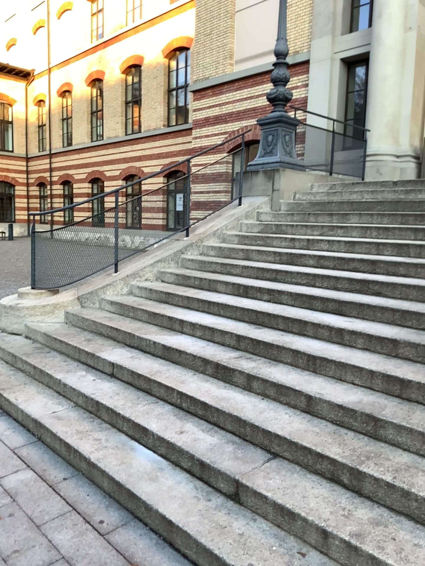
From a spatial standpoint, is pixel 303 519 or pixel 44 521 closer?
pixel 303 519

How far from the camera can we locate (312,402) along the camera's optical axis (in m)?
2.84

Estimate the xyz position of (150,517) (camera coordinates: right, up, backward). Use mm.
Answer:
(-320, -1262, -2449)

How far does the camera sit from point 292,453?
256 cm

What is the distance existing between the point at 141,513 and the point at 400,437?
1427 millimetres

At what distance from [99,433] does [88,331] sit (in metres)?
1.65

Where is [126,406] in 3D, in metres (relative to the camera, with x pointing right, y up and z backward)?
(-0.61, -0.92, -3.31)

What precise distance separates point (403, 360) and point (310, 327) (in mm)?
826

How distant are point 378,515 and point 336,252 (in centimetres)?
289

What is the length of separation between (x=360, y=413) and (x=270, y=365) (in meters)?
0.80

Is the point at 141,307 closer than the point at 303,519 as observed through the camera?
No

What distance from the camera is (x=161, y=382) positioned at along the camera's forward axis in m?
3.38

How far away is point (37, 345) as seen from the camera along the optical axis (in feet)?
15.5

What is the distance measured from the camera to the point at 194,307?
446 centimetres

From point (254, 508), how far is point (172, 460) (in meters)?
0.63

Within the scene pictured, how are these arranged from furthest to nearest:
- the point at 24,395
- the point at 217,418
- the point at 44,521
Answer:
the point at 24,395, the point at 217,418, the point at 44,521

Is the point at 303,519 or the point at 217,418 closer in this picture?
the point at 303,519

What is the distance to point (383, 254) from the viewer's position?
435cm

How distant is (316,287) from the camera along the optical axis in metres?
4.16

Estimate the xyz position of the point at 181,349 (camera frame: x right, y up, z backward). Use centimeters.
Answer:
(-24, -59, -378)

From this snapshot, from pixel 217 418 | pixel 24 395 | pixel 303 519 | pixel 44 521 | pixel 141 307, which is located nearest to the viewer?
pixel 303 519

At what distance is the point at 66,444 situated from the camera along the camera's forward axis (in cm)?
310

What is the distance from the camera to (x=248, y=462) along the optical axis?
2.54 metres
